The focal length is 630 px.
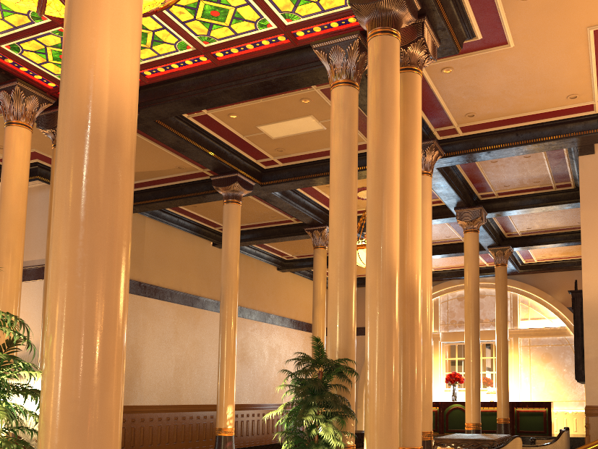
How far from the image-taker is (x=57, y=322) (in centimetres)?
281

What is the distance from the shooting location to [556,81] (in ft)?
31.8

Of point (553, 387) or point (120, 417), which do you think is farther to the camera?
point (553, 387)

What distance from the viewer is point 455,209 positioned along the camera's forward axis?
1474 centimetres

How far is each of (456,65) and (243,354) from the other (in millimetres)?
12450

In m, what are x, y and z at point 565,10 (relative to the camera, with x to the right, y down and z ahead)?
(3.25, -2.61, 8.07)

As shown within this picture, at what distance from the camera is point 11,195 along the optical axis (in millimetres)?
9385

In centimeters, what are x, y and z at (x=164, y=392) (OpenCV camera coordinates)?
(-340, 429, 1596)

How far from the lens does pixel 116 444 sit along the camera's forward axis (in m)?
2.78

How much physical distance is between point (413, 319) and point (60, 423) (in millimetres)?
4931

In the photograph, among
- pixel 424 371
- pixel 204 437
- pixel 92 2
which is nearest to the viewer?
pixel 92 2

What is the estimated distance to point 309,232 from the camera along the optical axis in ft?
54.1

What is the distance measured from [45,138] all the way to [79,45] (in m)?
9.90

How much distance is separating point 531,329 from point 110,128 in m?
20.9

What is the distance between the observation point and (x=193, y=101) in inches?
396

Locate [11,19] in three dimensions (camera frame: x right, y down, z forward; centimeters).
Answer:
(-359, -249, 873)

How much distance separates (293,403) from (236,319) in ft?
20.1

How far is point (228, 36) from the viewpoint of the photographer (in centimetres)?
889

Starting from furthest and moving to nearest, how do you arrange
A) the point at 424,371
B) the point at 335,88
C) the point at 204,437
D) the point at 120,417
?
the point at 204,437
the point at 424,371
the point at 335,88
the point at 120,417

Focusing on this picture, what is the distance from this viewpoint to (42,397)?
109 inches

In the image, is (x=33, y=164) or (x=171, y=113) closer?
(x=171, y=113)

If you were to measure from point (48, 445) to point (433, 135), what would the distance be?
32.6ft

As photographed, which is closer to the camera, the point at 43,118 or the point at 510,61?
the point at 510,61
